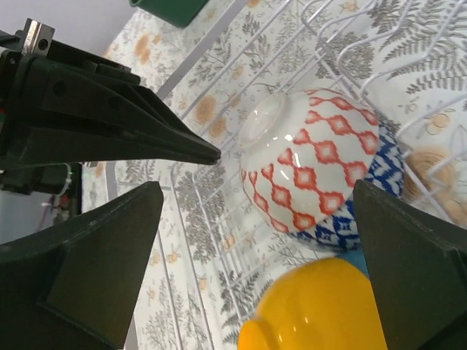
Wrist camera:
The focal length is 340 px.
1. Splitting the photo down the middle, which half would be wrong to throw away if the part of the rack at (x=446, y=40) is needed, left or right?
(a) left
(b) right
b
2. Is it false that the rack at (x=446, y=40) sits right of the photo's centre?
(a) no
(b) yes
a
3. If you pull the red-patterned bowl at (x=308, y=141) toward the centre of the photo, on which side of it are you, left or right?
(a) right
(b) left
b
